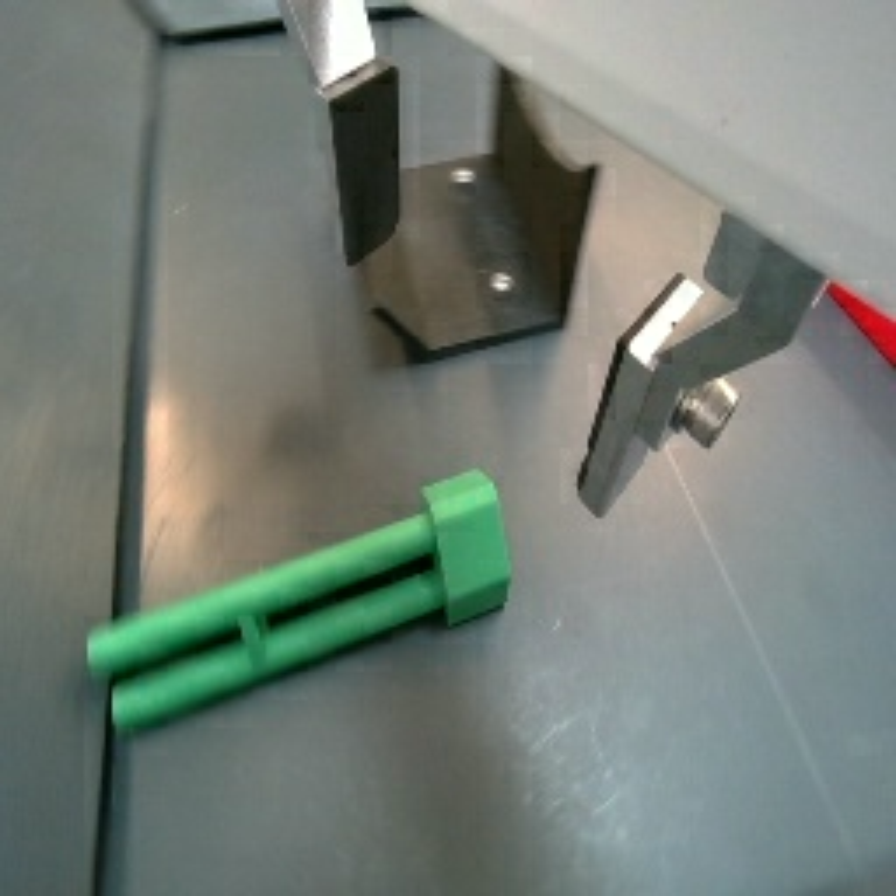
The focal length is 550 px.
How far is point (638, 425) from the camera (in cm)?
11.3
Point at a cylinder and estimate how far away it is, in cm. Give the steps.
Pixel: (127, 645)
Edge pixels: (87, 659), (431, 538)
Span in the image = sqrt((431 - 87)^2 + (659 - 538)^2) = 365 px
Real span: about 12.3 cm
Depth = focal length * real span / span in the image = 550 * 12.3 / 365 = 18.5 cm
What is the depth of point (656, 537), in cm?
24.2
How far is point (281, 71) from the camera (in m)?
0.41
